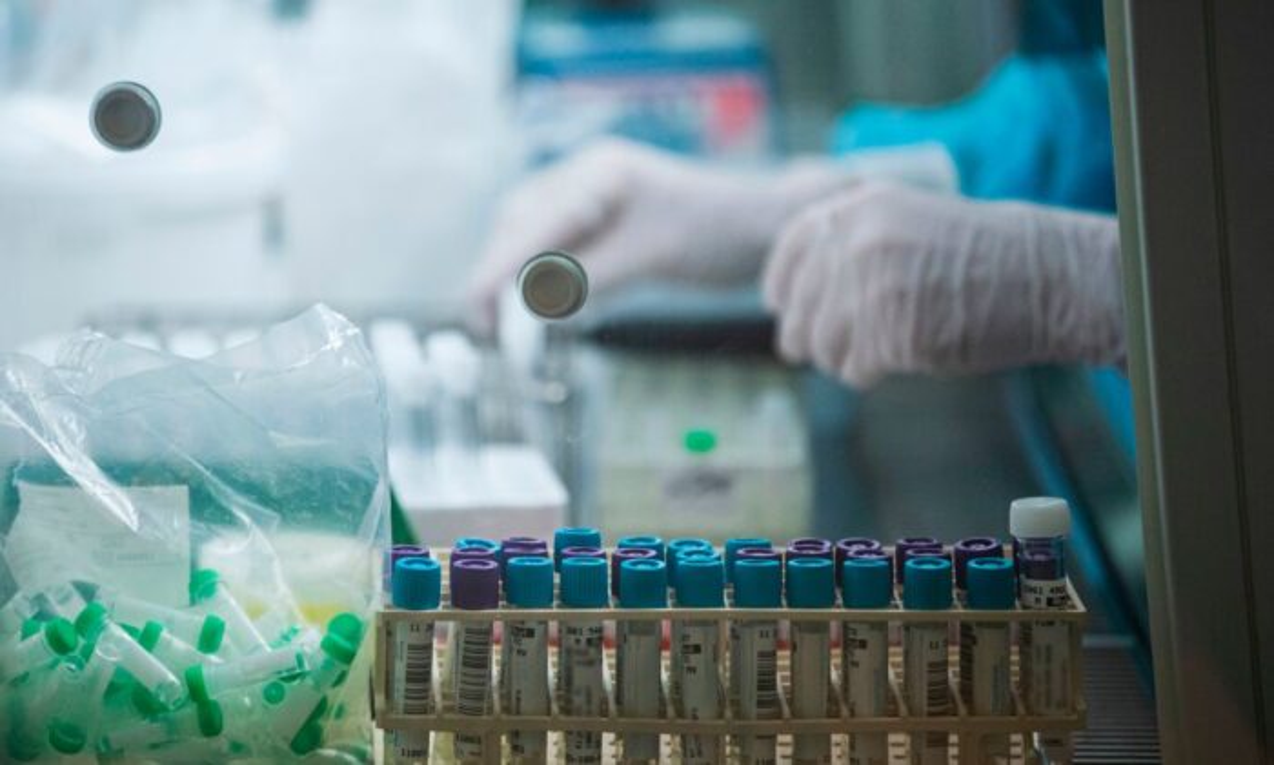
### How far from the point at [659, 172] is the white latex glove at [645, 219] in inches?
1.4 inches

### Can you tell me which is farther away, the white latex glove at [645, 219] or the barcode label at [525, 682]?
the white latex glove

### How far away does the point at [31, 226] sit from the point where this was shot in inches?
50.5 inches

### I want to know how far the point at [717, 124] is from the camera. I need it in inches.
48.3 inches

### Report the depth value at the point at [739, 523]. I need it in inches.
45.4 inches

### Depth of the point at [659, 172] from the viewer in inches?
46.0 inches

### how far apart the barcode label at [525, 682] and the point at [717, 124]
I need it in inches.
20.7 inches

